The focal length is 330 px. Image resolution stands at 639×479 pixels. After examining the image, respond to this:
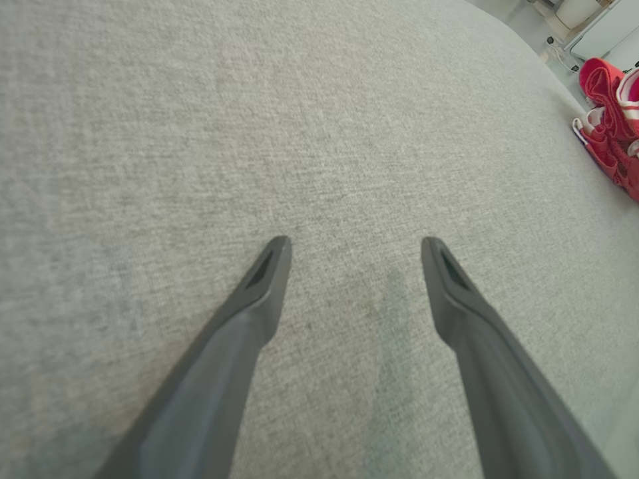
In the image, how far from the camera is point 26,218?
7.0 centimetres

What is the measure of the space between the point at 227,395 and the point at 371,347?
0.046 metres

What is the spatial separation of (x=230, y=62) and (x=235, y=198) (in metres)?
0.054

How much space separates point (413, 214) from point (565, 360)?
0.354 feet

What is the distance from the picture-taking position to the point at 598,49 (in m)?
2.373

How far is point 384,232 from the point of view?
0.114 meters

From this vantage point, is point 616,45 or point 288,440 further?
point 616,45

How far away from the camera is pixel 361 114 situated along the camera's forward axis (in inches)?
5.20

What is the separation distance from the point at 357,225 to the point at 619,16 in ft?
11.377

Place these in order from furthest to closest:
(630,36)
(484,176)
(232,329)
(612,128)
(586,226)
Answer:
(630,36) > (612,128) > (586,226) > (484,176) > (232,329)

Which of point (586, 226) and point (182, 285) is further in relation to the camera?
point (586, 226)

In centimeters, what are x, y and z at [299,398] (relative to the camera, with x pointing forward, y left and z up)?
(8.4, 0.5, -4.0)

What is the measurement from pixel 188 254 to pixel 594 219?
0.273m

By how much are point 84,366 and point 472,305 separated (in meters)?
0.083

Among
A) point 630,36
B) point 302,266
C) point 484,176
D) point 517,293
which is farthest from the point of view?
point 630,36

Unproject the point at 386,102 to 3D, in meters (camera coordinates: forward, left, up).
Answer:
(0.144, -0.031, 0.063)

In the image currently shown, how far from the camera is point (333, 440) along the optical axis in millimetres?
85

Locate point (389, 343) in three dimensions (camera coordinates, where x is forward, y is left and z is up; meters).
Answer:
(0.101, -0.022, -0.033)

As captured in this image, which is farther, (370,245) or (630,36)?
(630,36)

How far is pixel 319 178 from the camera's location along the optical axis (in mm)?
109

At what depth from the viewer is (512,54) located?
0.972 ft

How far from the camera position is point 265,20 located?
0.131 metres

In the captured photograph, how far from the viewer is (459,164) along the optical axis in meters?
0.155
